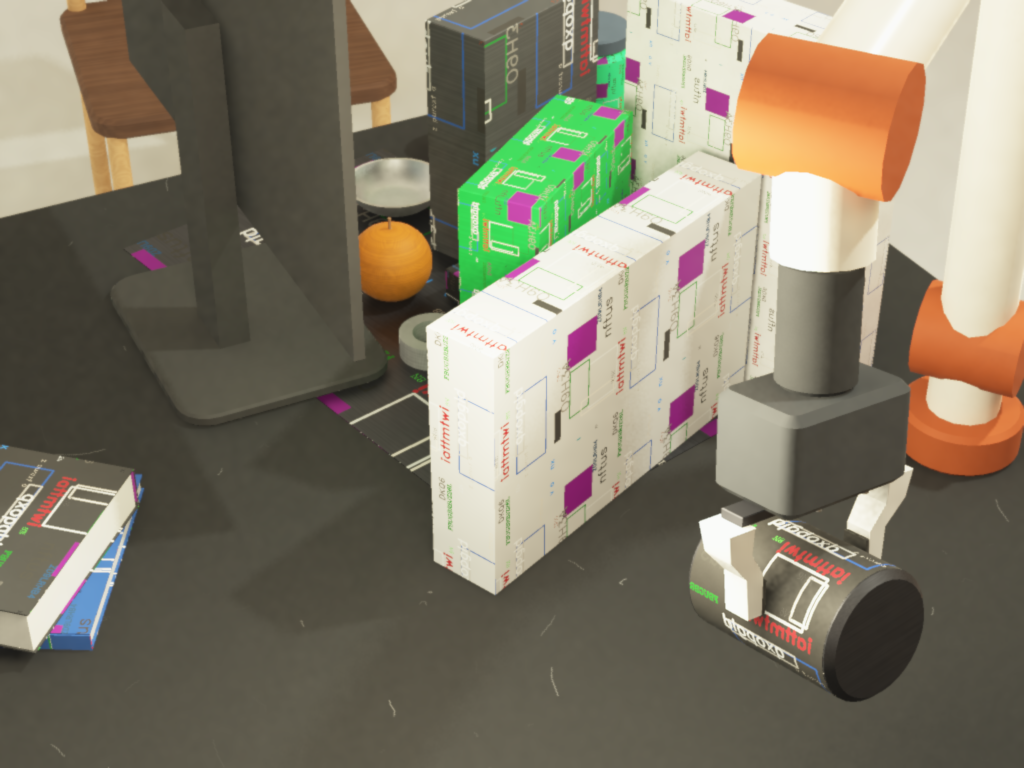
Find the distance between the can located at (x=820, y=608) and the camera. Round it. Reply in plain English.

0.9 m from the camera.

Estimate depth: pixel (x=742, y=89). Round it. Reply in plain English.

Maybe 0.9 m.

Compute the depth of the bowl located at (x=393, y=186) in camera coordinates. Round it. Reply in plain English.

I'd say 1.7 m.

I'm checking: the box located at (x=587, y=367) further than 2 m from the camera? Yes or no?

no

Give me the direct distance from pixel (x=973, y=107) to the box located at (x=587, y=367). Round it. Reply in plain English.

It's about 0.3 m.

depth from camera for pixel (x=162, y=513)
Round it. Reply in plain English.

Looks like 1.3 m.

What is the direct line distance between pixel (x=531, y=91) and the can located at (x=820, y=608)? Round it. Reply in plain English.

Approximately 0.7 m.

Check which of pixel (x=531, y=91) and pixel (x=973, y=107) is farther from the camera. Reply in plain English.

Pixel (x=531, y=91) is deeper.

